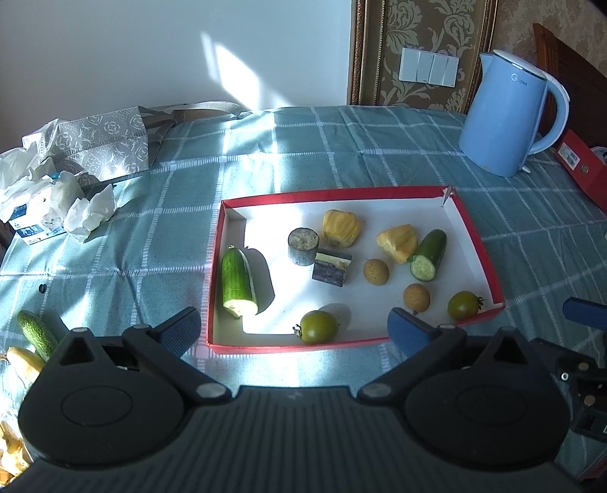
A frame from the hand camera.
**What is the depth value of the point at [111, 143] (cm)?**
Approx. 40.5cm.

**Camera-to-point at [287, 206] range (cm)?**
Approx. 35.9cm.

**How long would a straight line from the point at [111, 143] to the point at [522, 281] be (cm)?**
Approx. 68.9cm.

**How far away from the viewer does the point at [292, 175] sit (cm)?**
Approx. 42.7cm.

**please estimate depth for the point at [107, 349]
(Unit: cm)**
Approx. 7.8cm.

**20cm: is the point at [522, 281] farther than that from the camera? Answer yes or no.**
Yes.

**Need depth of the point at [228, 182] from the camera. (Unit: cm)**
Approx. 41.8cm.

